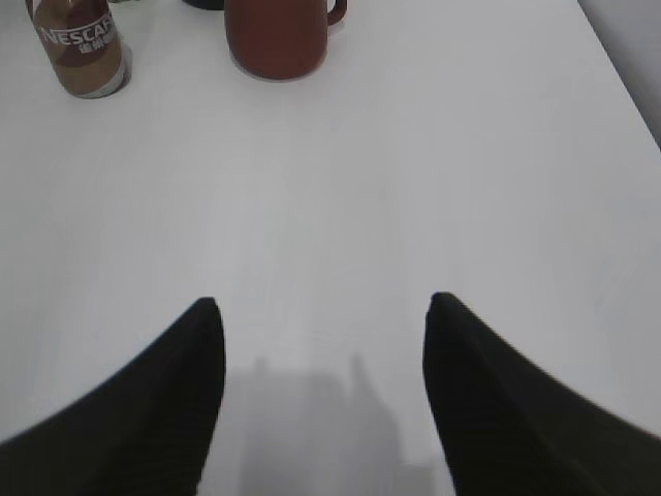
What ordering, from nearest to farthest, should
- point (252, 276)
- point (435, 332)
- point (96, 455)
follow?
point (96, 455), point (435, 332), point (252, 276)

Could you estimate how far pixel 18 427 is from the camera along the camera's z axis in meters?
0.24

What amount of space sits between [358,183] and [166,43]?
0.21m

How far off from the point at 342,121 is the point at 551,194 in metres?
0.15

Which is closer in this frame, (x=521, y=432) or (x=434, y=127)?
(x=521, y=432)

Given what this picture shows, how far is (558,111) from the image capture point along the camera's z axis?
0.38 meters

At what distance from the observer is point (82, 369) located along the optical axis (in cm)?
25.6

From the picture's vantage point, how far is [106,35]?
0.34 metres

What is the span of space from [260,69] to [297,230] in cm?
14.3

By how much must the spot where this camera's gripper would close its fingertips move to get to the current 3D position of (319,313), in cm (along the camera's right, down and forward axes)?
(-0.6, 2.1, 15.8)

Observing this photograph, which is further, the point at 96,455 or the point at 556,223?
the point at 556,223

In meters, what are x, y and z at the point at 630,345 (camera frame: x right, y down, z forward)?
(0.161, 0.063, 0.277)

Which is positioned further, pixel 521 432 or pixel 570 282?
pixel 570 282

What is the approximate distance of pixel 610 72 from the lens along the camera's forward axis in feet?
1.36

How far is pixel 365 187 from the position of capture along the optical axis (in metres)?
0.33

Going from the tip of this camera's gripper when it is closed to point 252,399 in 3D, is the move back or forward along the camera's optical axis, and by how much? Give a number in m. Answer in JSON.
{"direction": "forward", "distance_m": 0.130}

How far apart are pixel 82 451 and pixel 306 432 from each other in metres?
0.19

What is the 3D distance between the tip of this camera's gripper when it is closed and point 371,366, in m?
0.15

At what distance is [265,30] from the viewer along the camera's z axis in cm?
34.9

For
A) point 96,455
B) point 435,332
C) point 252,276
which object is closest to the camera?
point 96,455

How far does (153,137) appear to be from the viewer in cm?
35.2

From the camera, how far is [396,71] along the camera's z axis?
0.41 m

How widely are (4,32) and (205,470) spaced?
39.3 centimetres

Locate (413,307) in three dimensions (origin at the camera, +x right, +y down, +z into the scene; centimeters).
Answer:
(4.5, 4.4, 28.4)

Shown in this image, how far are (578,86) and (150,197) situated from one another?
33.2 centimetres

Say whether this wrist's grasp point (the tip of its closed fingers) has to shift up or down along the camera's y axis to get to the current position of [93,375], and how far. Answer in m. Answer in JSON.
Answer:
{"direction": "down", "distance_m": 0.047}

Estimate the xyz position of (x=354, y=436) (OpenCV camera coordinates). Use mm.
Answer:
(10, 99, 242)
